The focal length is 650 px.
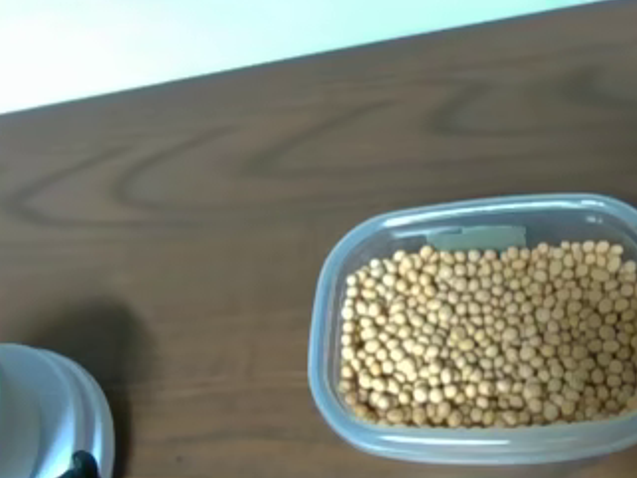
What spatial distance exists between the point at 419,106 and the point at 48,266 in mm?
282

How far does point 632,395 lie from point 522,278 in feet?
0.246

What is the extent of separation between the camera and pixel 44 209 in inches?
20.19

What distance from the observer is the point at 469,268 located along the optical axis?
0.307 m

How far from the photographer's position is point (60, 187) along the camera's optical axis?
521mm

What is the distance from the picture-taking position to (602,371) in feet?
0.872

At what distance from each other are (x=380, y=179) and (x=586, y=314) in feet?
0.593

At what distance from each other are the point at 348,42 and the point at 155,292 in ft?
0.769

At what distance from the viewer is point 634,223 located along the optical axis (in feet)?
0.884

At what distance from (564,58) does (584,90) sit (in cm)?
3.4

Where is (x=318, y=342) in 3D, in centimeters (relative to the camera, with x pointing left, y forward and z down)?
(-0.1, 28.7, 4.6)

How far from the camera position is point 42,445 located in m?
0.347

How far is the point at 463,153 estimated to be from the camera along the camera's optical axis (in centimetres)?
41.4

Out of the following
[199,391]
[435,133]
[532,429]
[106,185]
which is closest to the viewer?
[532,429]

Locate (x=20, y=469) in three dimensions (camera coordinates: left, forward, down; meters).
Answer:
(0.143, 0.330, 0.112)

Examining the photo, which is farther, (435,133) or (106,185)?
(106,185)

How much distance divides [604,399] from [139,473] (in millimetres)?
251

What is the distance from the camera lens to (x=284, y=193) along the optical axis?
17.46 inches

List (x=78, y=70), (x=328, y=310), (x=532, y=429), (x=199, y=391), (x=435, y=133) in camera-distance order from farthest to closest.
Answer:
(x=78, y=70), (x=435, y=133), (x=199, y=391), (x=328, y=310), (x=532, y=429)

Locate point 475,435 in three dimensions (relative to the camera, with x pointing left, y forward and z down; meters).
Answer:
(-0.061, 0.243, 0.077)

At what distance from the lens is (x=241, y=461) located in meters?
0.349

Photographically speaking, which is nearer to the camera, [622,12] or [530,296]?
[530,296]

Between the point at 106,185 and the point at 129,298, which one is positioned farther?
the point at 106,185
